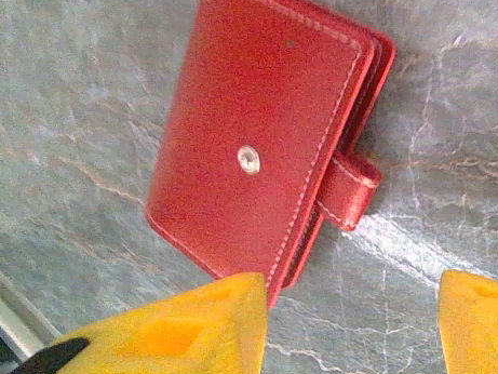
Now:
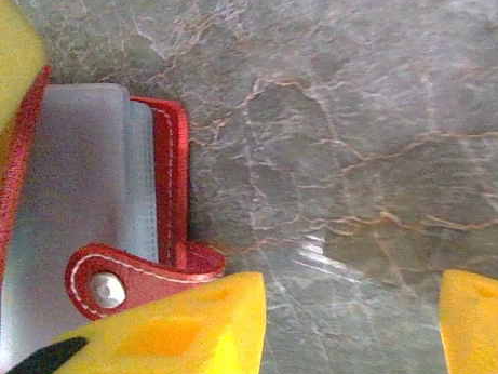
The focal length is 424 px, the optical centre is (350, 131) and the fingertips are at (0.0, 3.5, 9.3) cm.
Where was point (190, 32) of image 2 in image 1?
out of view
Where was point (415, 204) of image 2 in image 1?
out of view
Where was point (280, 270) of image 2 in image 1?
[422, 189]
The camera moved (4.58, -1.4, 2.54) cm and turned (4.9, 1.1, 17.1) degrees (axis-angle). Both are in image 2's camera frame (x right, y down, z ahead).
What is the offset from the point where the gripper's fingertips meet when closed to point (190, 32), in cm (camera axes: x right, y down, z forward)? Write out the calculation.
In image 1: out of view, so can't triangulate
Estimated depth ≈ 11.0 cm
Right of the camera = (x - centre x) * depth / focal length = (190 - 350) * 11.0 / 424 = -4.2 cm
Down from the camera = (y - centre y) * depth / focal length = (32 - 131) * 11.0 / 424 = -2.6 cm
From the fingertips = (right, down, depth) - fingertips = (-4.2, -2.6, 11.0) - (0.0, 3.5, 9.3) = (-4.2, -6.1, 1.7) cm
Would closing now pinch that exact spot? no
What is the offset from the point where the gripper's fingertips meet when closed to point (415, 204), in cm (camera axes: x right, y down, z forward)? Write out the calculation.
In image 1: out of view, so can't triangulate
Estimated depth ≈ 9.4 cm
Right of the camera = (x - centre x) * depth / focal length = (415 - 350) * 9.4 / 424 = 1.4 cm
Down from the camera = (y - centre y) * depth / focal length = (204 - 131) * 9.4 / 424 = 1.6 cm
From the fingertips = (right, down, depth) - fingertips = (1.4, 1.6, 9.4) - (0.0, 3.5, 9.3) = (1.4, -1.9, 0.1) cm
Would closing now pinch that exact spot? maybe
